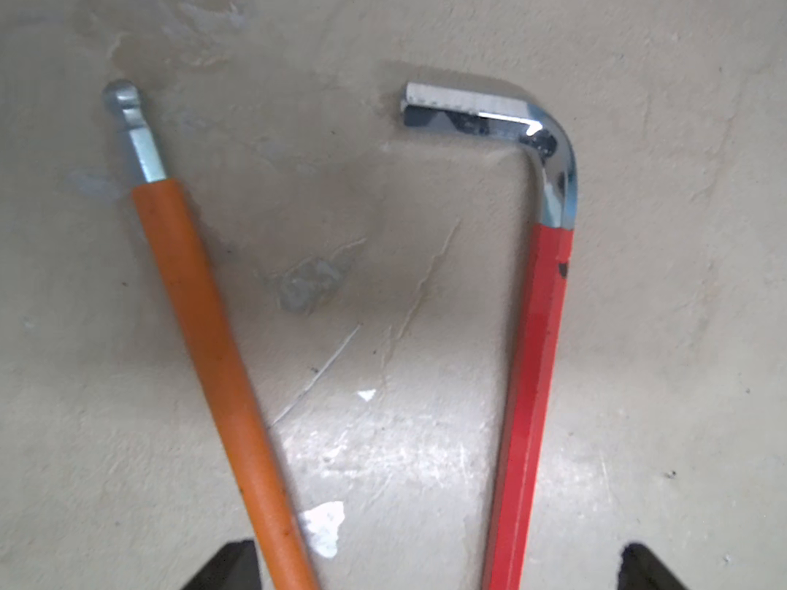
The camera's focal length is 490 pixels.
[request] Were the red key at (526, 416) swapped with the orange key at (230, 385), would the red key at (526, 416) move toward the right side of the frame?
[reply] no
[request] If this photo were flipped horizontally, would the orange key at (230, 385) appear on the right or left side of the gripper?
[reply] right
